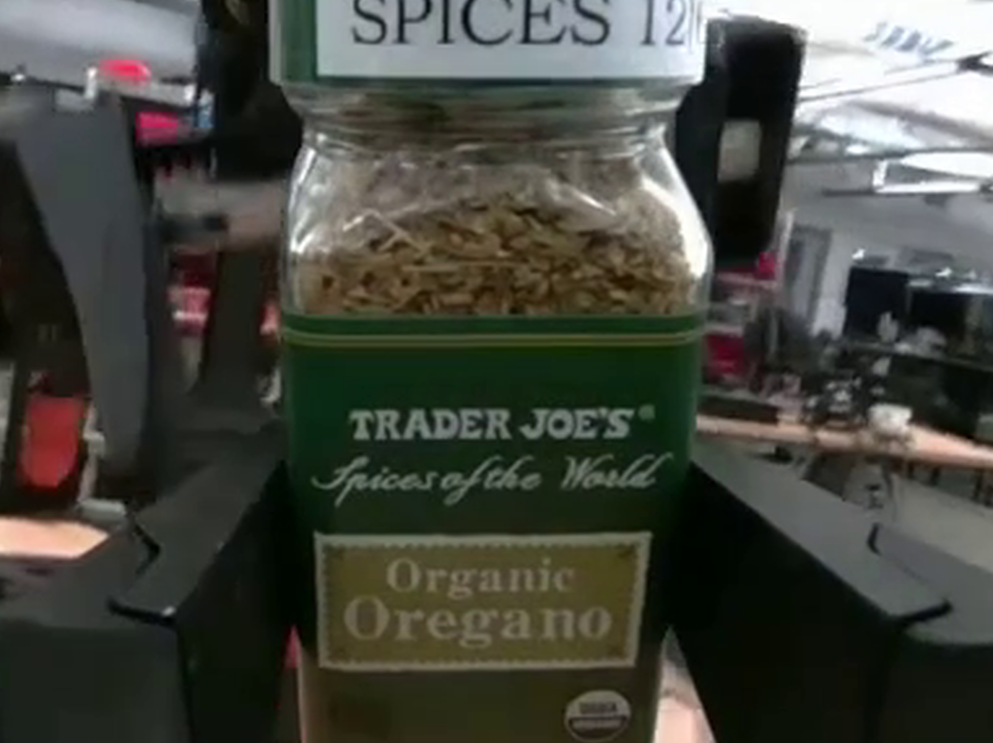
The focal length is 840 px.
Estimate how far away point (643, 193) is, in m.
0.08
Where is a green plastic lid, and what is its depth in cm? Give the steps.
Location: (490, 19)
Edges: (271, 11), (705, 11)
Apparent size = 705 - 271 = 434 px
Physical size ~ 4.1 cm
Distance from the camera = focal length * physical size / apparent size = 840 * 4.1 / 434 = 7.9 cm
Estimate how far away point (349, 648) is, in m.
0.09
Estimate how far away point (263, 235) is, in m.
0.17
